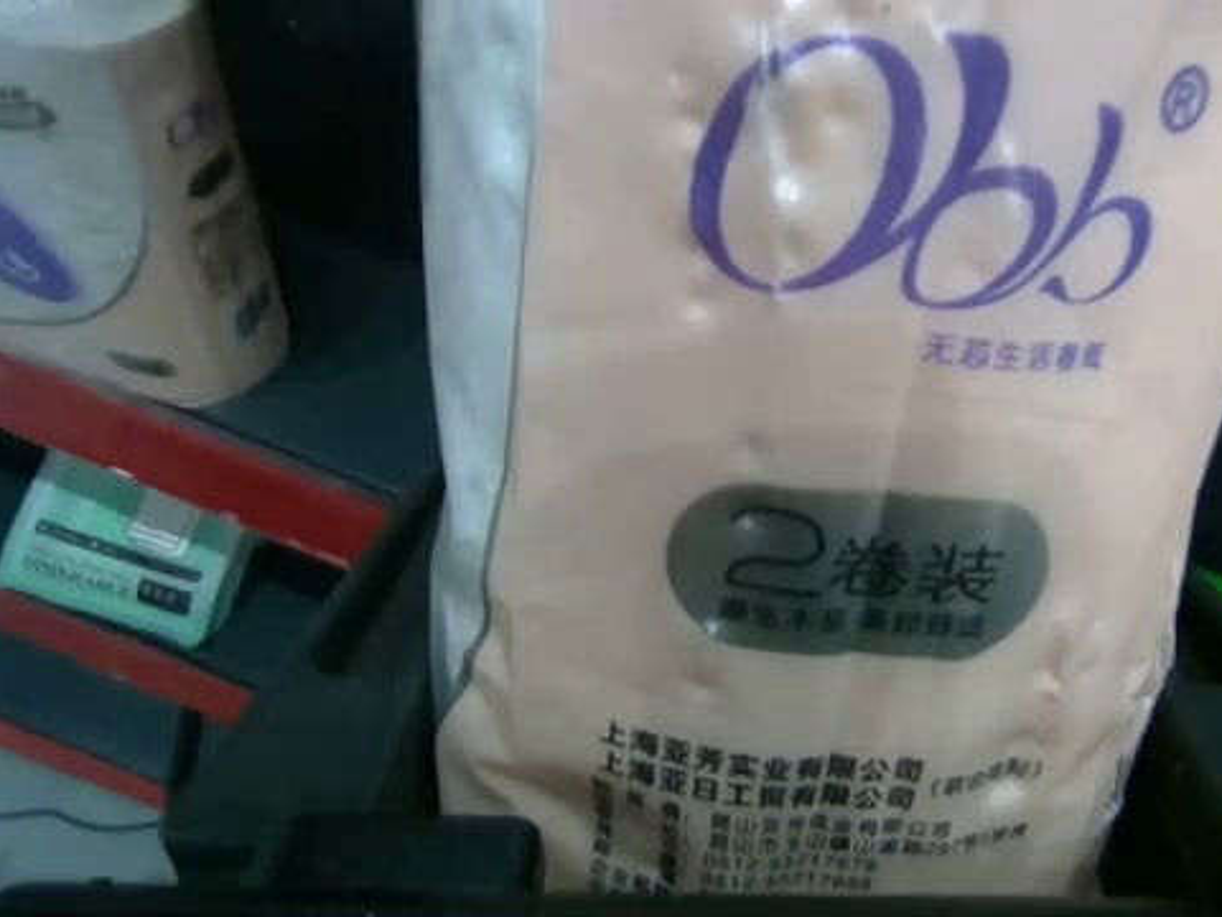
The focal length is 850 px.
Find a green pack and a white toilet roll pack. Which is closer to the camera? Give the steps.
Green pack: pixel (131, 559), depth ≈ 68.9 cm
White toilet roll pack: pixel (67, 227), depth ≈ 28.9 cm
Compare the depths: 28.9 < 68.9
Answer: white toilet roll pack
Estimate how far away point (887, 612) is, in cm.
7.1
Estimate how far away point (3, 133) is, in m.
0.261
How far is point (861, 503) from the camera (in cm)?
6.8
